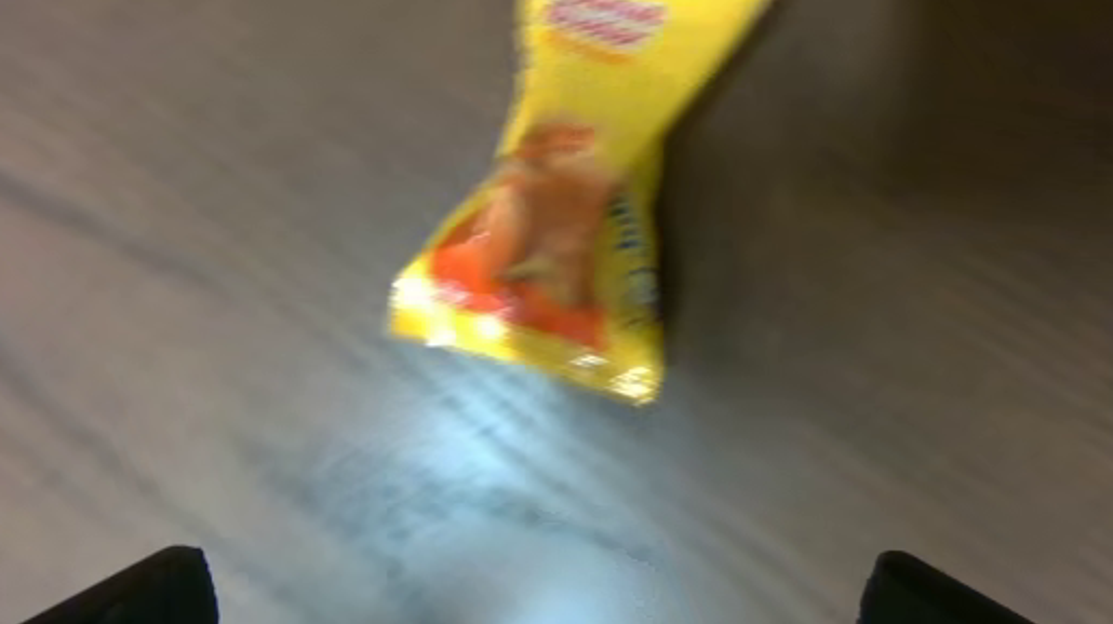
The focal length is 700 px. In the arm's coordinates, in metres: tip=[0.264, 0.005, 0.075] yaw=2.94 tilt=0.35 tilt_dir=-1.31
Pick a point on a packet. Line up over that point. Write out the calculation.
Packet: at (528, 288)
Where the gripper would land: (582, 424)
Gap right in the picture ≈ -0.011 m
Gap up in the picture ≈ 0.037 m
Picture right, in the arm's axes = (cos(yaw), sin(yaw)) = (cos(2.94), sin(2.94)) = (-0.980, 0.200)
Picture up, in the arm's axes = (-sin(yaw), cos(yaw)) = (-0.200, -0.980)
Move = gap right · picture right + gap up · picture up = -0.011 · (-0.980, 0.200) + 0.037 · (-0.200, -0.980) = (0.003, -0.038) m
Goal = tip + move = (0.264, 0.005) + (0.003, -0.038) = (0.267, -0.033) m
Distance to move = √(0.003² + (-0.038)²) = 0.038 m
Lined up before the move (within 0.02 m)? 0.038 ≥ 0.02, so no
